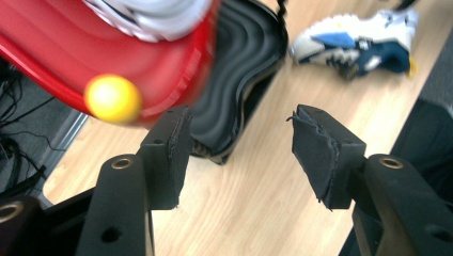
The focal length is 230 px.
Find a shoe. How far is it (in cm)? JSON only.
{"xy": [354, 45], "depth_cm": 40.0}
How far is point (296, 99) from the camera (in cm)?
47.3
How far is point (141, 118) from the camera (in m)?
0.16
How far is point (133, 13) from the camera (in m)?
0.15
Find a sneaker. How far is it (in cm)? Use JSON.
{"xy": [153, 19], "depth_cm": 15.8}
